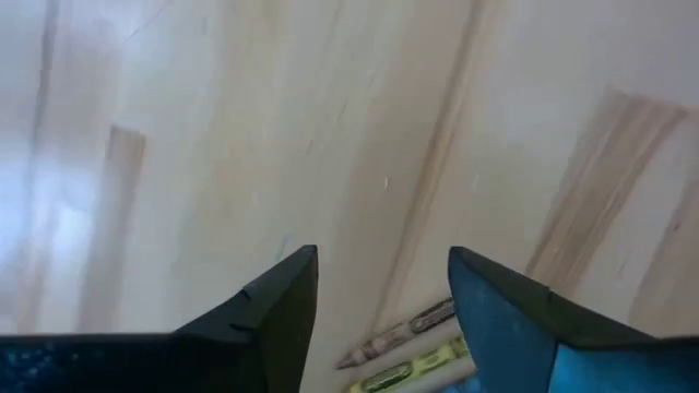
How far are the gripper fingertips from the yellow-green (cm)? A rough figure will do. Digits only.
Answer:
9
